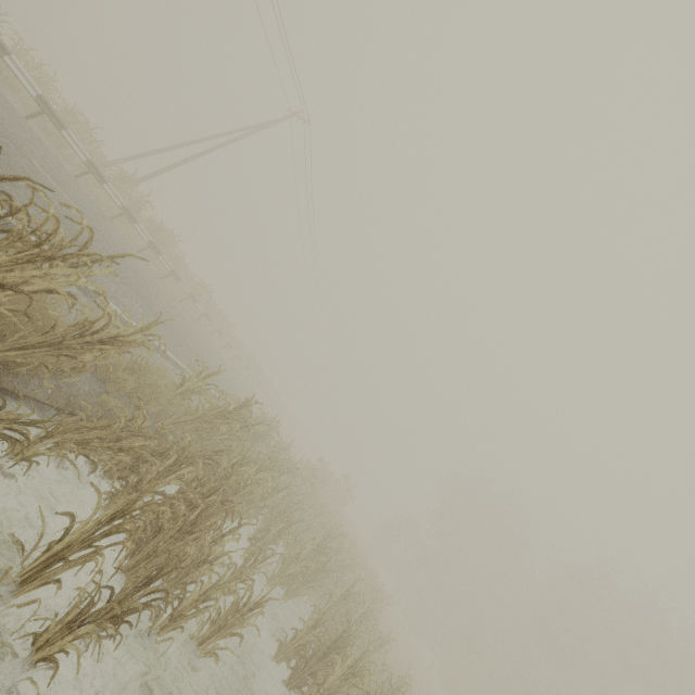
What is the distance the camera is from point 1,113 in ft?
26.9

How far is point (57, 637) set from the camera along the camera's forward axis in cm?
296

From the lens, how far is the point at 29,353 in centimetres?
410

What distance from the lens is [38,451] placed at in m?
3.83

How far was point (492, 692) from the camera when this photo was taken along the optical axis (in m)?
25.3

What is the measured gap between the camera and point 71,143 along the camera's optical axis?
11.6 meters

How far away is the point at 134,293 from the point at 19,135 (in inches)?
173

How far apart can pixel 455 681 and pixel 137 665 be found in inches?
1264

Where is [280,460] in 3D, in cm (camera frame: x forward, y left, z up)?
(1086, 209, -355)

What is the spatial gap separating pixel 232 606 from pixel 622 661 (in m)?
32.3

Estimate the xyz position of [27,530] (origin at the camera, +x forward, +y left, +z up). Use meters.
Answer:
(4.12, 3.79, -2.17)

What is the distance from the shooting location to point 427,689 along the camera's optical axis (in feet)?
88.5

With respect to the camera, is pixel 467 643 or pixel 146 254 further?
pixel 467 643

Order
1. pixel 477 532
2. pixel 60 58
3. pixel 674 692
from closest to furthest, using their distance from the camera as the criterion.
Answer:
pixel 674 692, pixel 477 532, pixel 60 58

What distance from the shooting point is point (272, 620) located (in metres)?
8.23

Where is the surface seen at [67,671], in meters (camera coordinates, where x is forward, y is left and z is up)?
(3.60, 2.89, -3.36)

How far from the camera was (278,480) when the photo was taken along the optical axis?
938cm

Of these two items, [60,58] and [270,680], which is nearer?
[270,680]

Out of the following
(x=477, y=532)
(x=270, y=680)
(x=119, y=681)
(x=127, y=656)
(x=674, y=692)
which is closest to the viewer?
(x=119, y=681)

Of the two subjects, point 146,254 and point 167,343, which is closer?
point 167,343

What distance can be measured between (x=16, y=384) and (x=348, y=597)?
30.8 ft
